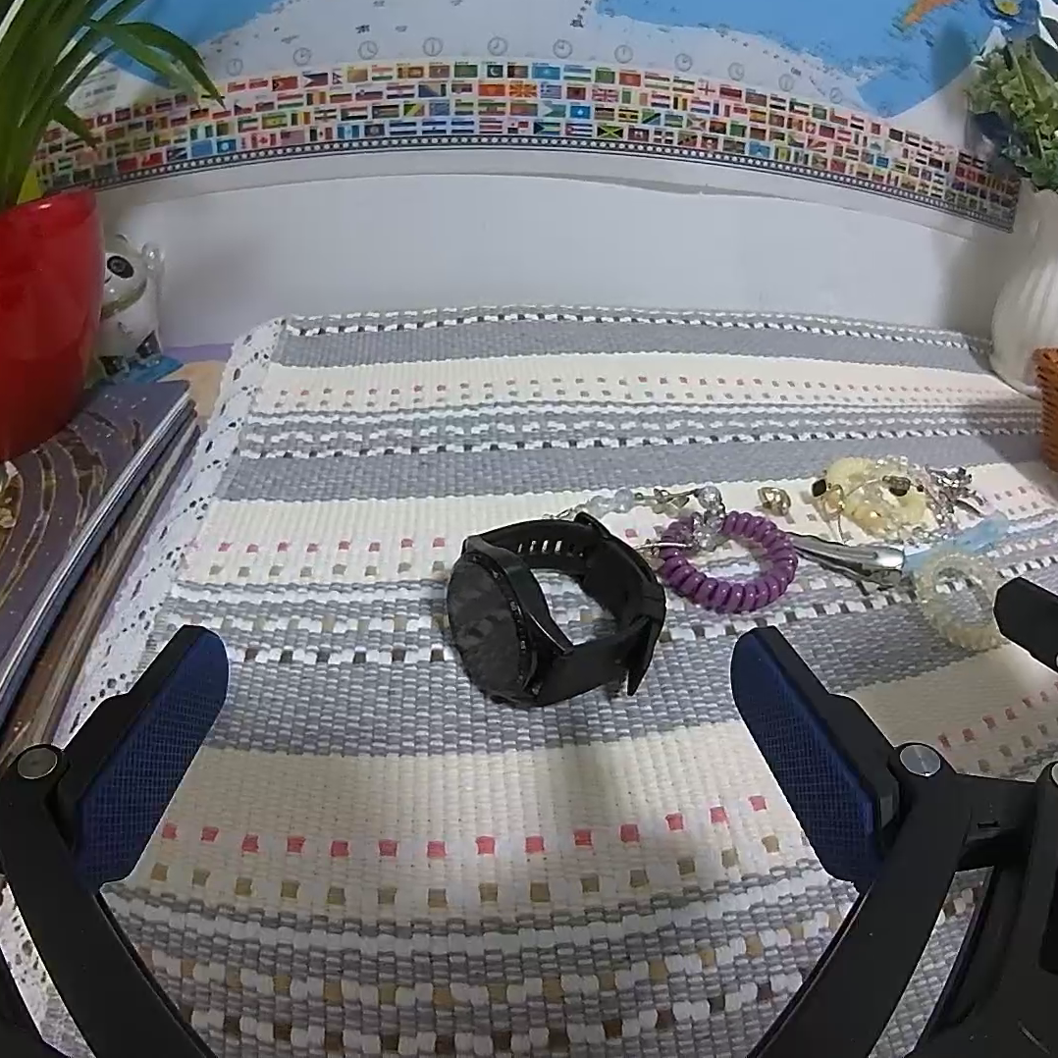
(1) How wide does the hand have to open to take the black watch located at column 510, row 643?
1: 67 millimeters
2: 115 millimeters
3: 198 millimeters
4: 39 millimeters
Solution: 1
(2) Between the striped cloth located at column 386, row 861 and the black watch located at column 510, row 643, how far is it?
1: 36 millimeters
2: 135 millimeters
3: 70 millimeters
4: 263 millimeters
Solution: 3
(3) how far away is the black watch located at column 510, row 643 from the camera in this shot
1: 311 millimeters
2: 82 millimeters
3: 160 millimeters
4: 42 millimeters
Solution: 3
